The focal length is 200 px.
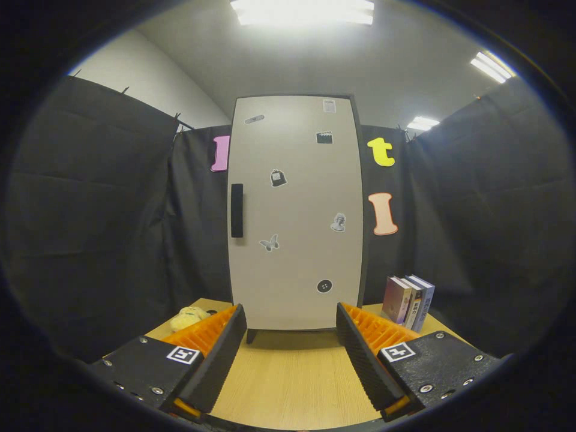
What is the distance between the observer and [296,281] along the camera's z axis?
1.600 feet

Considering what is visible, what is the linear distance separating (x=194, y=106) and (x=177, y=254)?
206.9cm

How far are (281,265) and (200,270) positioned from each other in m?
0.815

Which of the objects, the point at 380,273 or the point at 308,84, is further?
the point at 308,84

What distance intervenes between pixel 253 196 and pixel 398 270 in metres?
1.162

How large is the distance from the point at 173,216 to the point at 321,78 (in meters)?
2.426

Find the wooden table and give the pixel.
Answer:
[294,372]

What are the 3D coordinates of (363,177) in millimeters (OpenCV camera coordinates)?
(207, -123, 508)

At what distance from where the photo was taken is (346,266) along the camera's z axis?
490 mm

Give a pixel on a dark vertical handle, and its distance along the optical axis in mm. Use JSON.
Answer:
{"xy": [236, 210], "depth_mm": 496}

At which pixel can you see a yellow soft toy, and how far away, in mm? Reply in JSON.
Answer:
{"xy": [188, 316], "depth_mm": 570}

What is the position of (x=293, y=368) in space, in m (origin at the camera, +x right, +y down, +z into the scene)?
(0.011, 0.515, 0.408)

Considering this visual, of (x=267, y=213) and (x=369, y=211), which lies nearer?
(x=267, y=213)

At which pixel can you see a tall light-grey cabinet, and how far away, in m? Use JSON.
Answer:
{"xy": [295, 210], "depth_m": 0.503}

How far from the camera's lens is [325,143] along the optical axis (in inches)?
20.36

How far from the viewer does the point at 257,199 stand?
506 mm

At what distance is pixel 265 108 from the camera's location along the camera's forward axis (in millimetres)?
528

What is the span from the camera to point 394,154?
136.0 cm

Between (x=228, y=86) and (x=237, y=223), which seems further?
(x=228, y=86)

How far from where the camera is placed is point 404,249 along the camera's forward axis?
3.852 feet

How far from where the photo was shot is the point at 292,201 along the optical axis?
505 millimetres
